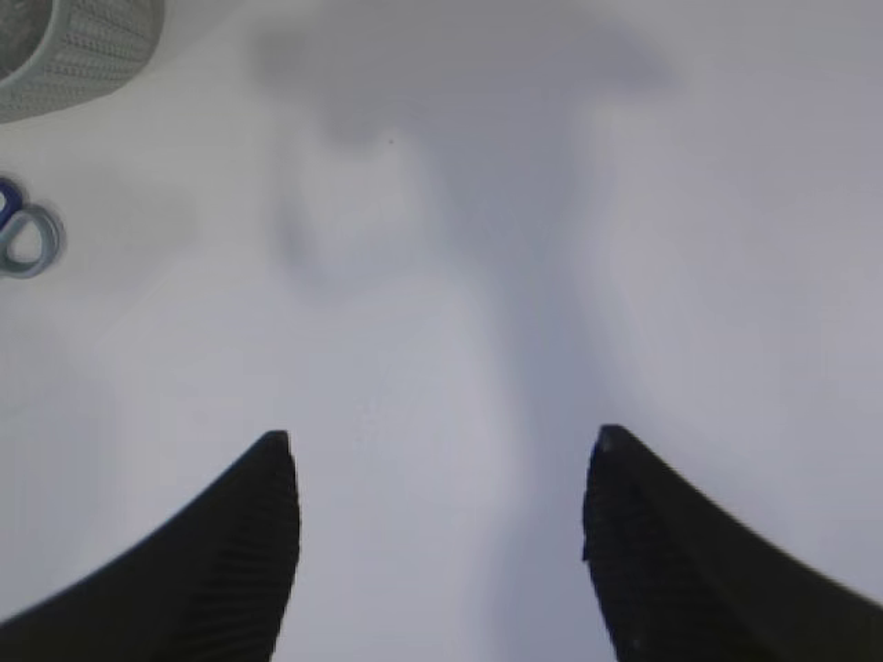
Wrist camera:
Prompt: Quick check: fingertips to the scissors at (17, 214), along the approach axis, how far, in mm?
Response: 210 mm

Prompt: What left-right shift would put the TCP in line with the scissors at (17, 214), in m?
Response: 0.190 m left

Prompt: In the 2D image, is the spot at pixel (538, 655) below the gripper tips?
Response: yes

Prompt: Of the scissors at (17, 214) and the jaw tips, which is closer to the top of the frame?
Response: the scissors at (17, 214)

